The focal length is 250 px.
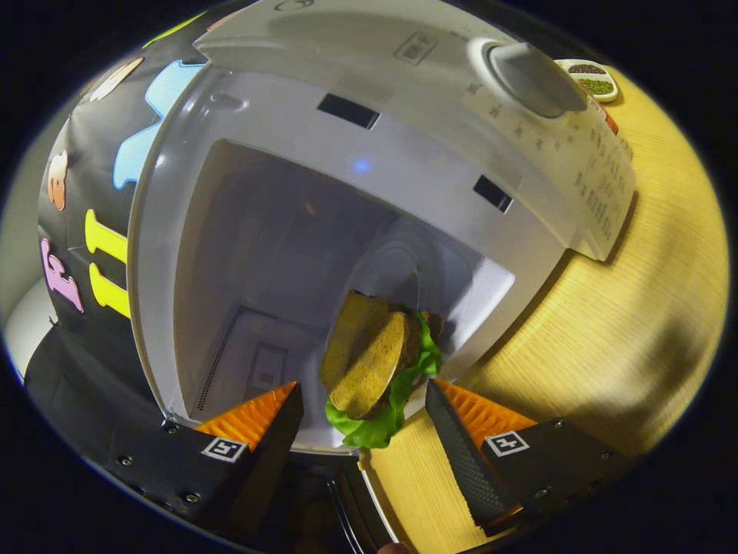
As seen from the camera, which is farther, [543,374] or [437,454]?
[437,454]

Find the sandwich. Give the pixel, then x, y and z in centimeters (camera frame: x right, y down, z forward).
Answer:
[377, 362], at (0.5, 5.6, 13.8)

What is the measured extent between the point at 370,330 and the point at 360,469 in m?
0.231

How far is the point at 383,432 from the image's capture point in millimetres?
124

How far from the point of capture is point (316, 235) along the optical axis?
0.343 meters

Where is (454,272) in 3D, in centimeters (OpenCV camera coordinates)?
(6.0, -0.4, 17.0)

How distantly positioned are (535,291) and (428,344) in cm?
7.6

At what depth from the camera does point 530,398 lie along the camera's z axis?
115 mm

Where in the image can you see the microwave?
(357,192)

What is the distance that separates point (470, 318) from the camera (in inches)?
5.65

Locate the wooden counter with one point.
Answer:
[641,323]

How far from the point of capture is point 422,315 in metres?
0.139

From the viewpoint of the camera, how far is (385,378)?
125 millimetres

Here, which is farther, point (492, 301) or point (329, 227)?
point (329, 227)

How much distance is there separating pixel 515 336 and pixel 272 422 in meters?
0.158

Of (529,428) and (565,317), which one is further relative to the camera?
(565,317)

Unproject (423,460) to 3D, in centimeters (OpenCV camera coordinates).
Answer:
(4.8, 17.7, 15.5)

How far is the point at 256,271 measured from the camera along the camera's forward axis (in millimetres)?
354

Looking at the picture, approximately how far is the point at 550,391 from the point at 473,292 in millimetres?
90

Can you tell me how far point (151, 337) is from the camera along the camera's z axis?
106mm
